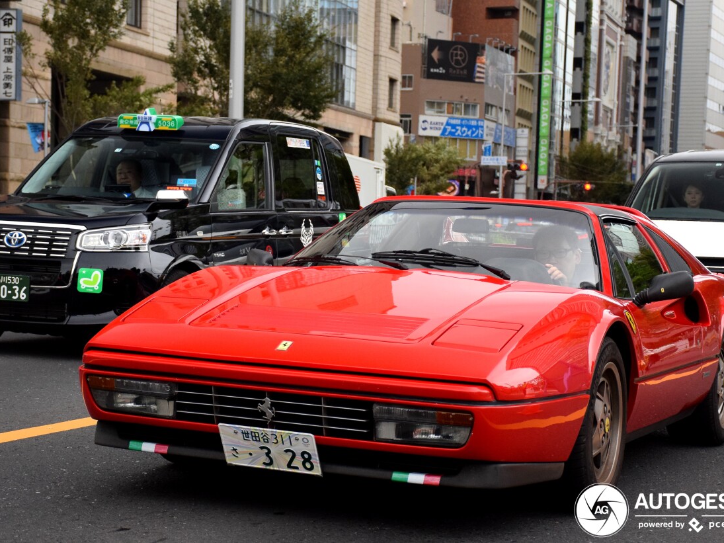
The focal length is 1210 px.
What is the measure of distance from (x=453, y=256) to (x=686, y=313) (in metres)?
1.35

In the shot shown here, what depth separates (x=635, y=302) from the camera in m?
5.13

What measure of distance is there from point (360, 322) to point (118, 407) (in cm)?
92

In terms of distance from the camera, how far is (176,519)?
4.30m

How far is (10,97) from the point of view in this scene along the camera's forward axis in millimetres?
27690

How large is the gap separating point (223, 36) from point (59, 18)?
19.5 feet

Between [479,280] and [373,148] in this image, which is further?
[373,148]

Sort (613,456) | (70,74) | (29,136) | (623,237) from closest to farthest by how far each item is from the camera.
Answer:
1. (613,456)
2. (623,237)
3. (70,74)
4. (29,136)

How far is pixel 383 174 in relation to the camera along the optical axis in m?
29.5

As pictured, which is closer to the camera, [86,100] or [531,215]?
[531,215]

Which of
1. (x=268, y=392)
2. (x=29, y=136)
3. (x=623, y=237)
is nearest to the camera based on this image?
(x=268, y=392)

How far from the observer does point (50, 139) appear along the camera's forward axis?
3171 cm

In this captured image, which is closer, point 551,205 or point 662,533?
point 662,533

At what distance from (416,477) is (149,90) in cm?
2190

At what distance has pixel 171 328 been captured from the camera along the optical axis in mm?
4384

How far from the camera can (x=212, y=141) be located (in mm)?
9863

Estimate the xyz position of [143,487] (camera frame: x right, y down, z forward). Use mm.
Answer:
(-862, 854, 4794)

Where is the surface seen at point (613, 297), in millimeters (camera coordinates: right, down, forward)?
(1052, 108, 5074)

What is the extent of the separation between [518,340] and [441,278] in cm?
86

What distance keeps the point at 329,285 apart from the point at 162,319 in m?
0.70

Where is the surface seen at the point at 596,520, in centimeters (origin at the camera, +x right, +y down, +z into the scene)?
(86, 91, 445)

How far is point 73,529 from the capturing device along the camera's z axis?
4.13 m

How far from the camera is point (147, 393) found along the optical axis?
4.27 metres
